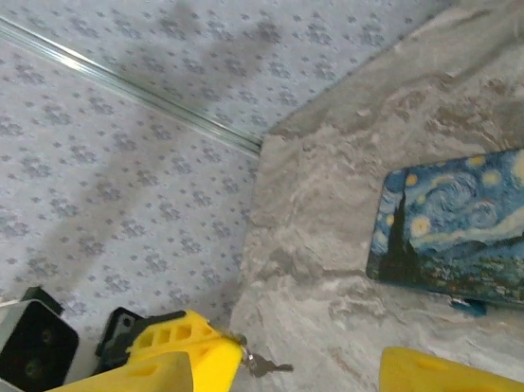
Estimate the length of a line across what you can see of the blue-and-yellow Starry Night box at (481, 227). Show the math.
True span ≈ 13.0 cm
Edges: (470, 300), (494, 152)
Span in the image = √((494 − 470)² + (300 − 152)²) = 150 px
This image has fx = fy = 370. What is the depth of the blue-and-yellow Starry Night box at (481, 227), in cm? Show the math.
Depth = focal length × true span ÷ span in the image = 370 × 13.0 ÷ 150 = 32.1 cm
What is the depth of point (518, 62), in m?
0.41
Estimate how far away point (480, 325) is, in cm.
36.2
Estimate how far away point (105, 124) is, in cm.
76.8
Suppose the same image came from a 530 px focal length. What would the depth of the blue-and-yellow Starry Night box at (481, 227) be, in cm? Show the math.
Depth = focal length × true span ÷ span in the image = 530 × 13.0 ÷ 150 = 45.9 cm
